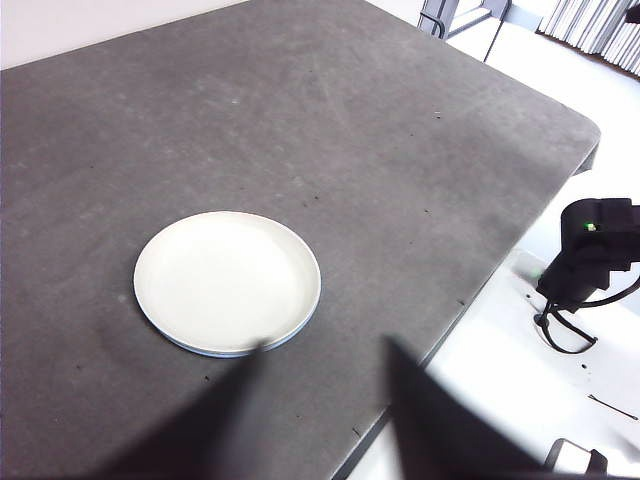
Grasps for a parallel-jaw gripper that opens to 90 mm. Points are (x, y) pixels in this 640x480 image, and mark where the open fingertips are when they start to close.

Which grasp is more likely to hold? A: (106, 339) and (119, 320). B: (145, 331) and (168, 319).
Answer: B

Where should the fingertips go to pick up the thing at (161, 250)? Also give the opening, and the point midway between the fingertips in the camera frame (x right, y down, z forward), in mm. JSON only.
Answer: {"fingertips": [[208, 361], [215, 340]], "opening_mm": 24, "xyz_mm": [-122, 117, 479]}

